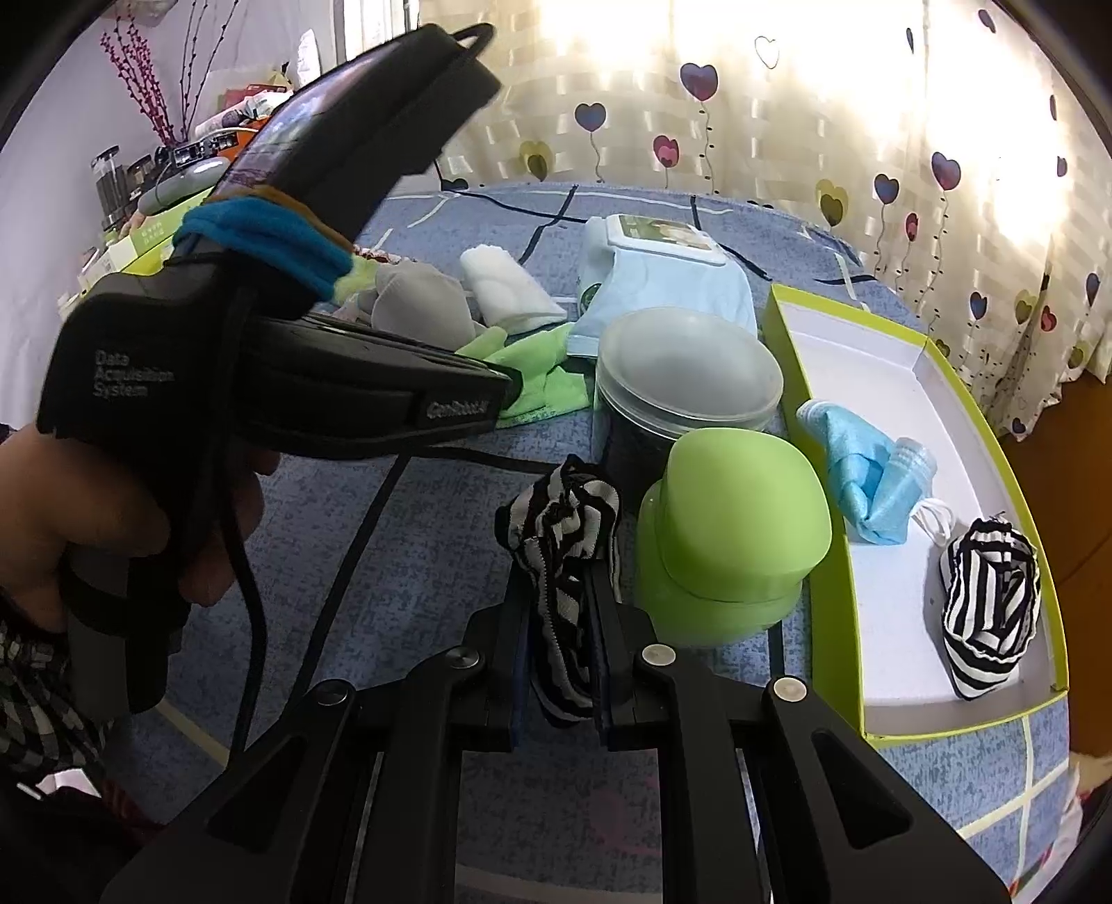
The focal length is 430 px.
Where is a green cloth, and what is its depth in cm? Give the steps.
Pixel: (550, 390)
Edge pixels: (515, 341), (534, 420)
Size in pixels = sqrt((534 - 515)**2 + (420 - 341)**2) = 81 px
True size ~ 3.9 cm
Depth = focal length * true size / size in pixels = 430 * 3.9 / 81 = 20.7 cm
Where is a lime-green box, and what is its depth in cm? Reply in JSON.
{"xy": [878, 660], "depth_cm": 11.8}
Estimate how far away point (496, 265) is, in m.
0.28
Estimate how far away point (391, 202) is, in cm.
51.0
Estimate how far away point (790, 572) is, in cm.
8.8
